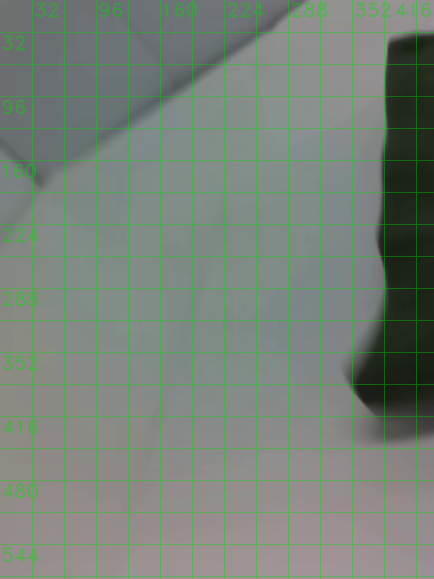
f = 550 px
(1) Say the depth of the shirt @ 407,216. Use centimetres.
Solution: 34.7
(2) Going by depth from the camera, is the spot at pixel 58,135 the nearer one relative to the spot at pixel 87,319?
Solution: no
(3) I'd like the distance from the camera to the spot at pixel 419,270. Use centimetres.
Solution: 31.2
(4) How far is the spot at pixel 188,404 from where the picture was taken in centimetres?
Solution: 37.7
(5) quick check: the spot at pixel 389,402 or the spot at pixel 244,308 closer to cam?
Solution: spot at pixel 389,402
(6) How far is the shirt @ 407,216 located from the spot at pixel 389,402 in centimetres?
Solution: 13.2
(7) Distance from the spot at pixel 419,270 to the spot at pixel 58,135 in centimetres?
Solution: 85.5
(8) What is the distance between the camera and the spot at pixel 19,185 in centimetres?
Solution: 105.9
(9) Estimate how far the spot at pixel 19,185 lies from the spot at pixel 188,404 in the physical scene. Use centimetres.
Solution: 82.3
